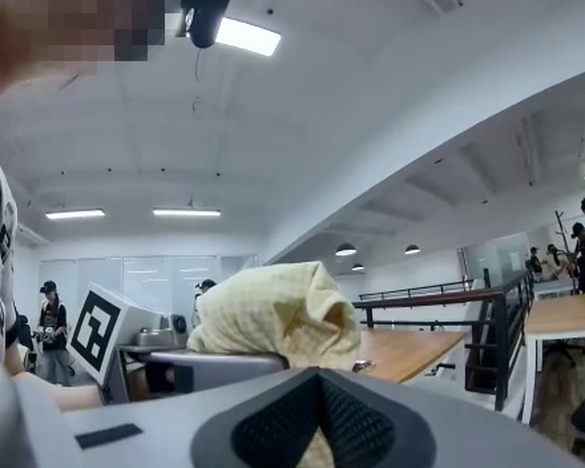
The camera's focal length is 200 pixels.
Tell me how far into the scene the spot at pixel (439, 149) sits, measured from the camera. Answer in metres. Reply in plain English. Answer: In camera coordinates, the spot at pixel (439, 149) has a depth of 1.34 meters.
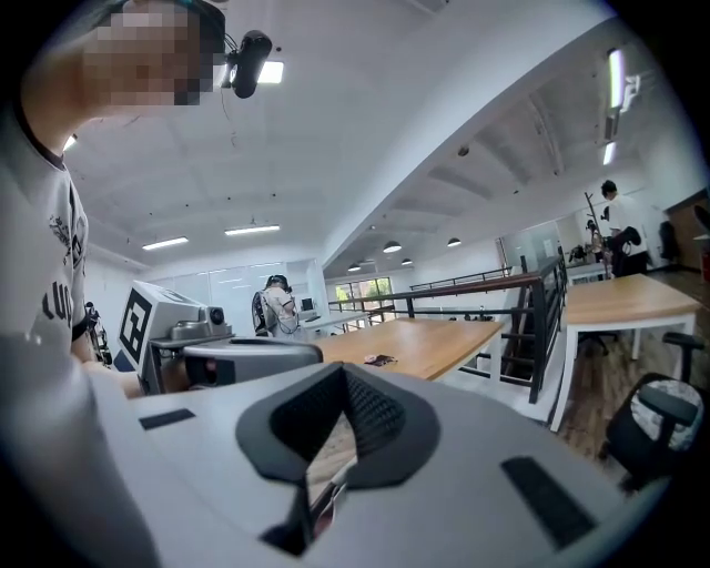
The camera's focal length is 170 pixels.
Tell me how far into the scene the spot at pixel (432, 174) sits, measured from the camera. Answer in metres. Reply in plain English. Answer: In camera coordinates, the spot at pixel (432, 174) has a depth of 3.50 meters.
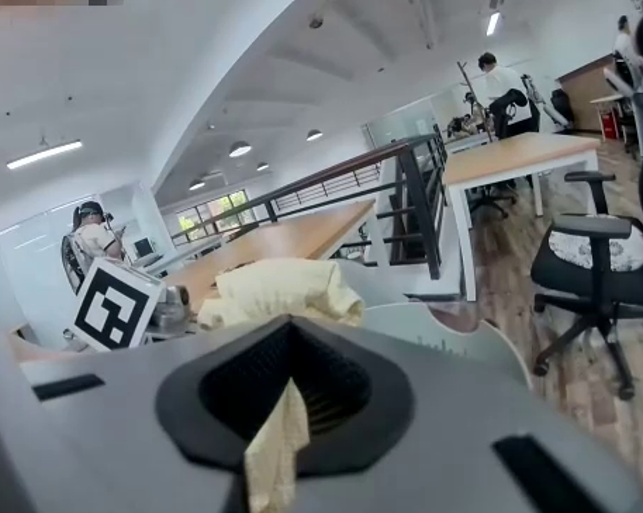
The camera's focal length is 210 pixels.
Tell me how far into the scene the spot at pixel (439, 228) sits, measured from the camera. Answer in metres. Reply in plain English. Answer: In camera coordinates, the spot at pixel (439, 228) has a depth of 1.57 meters.
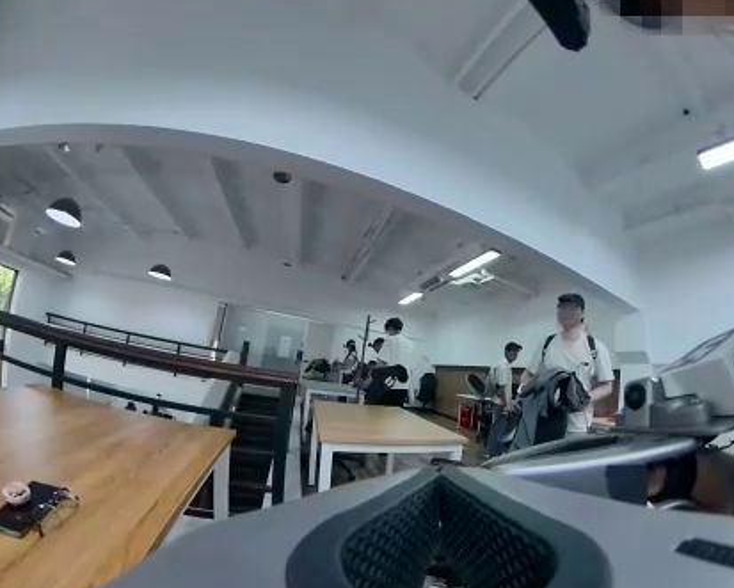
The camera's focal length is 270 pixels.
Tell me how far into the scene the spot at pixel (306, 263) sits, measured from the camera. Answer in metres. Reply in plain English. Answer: In camera coordinates, the spot at pixel (306, 263) has a depth of 6.83 meters.
